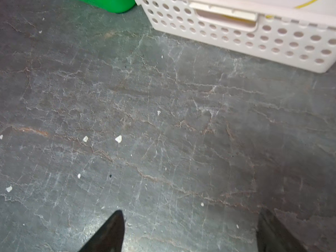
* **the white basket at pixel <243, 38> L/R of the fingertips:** right
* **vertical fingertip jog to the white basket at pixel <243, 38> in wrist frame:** up: 6.5 cm
